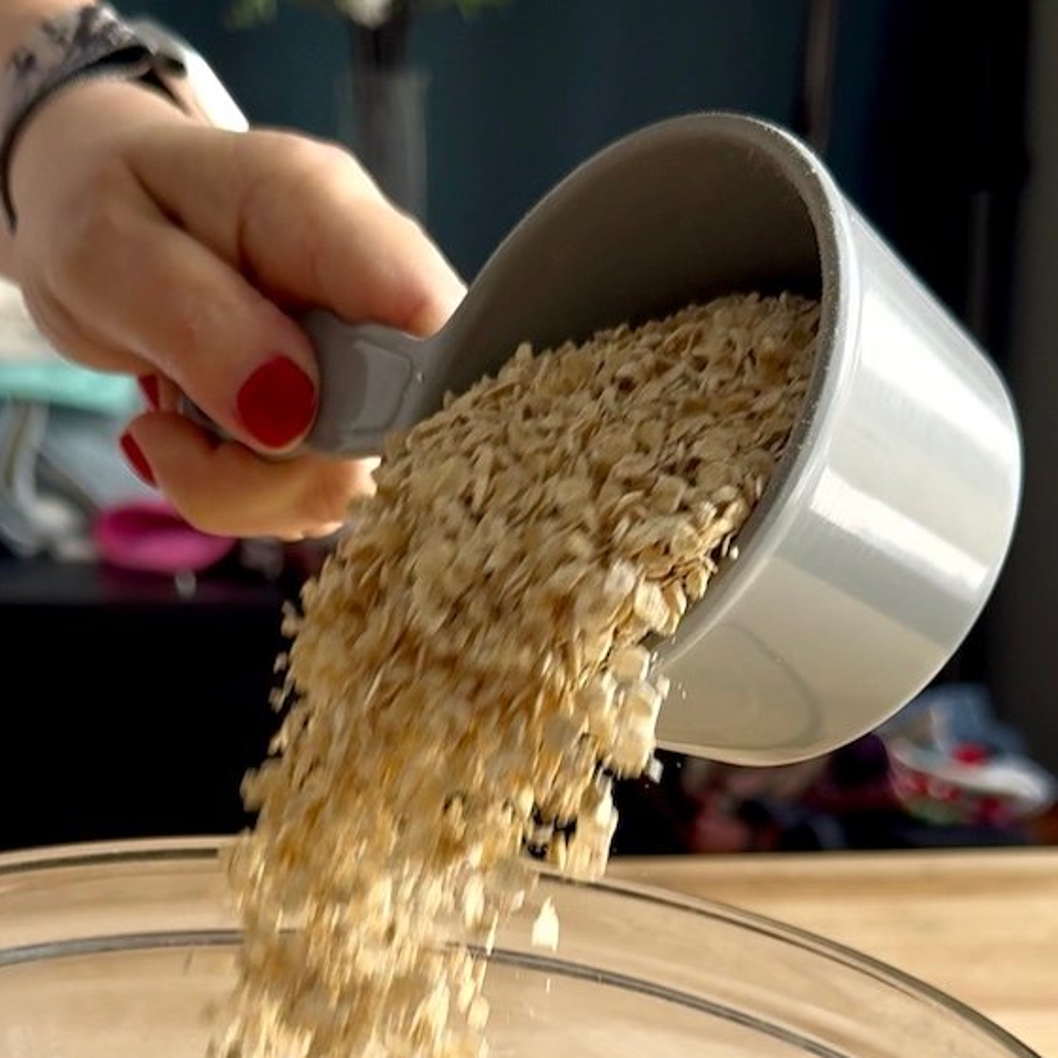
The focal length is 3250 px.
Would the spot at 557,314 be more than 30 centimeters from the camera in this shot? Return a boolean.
true

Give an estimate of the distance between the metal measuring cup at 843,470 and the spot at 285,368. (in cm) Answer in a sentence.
The distance from the metal measuring cup at 843,470 to the spot at 285,368 is 10.4 centimeters.

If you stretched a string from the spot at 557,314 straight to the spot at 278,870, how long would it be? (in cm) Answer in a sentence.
Taking depth into account, the spot at 557,314 and the spot at 278,870 are 10.5 centimeters apart.

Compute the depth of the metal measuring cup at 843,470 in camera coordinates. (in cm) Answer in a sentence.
Relative to the camera, the metal measuring cup at 843,470 sits at a depth of 49.8 centimeters.

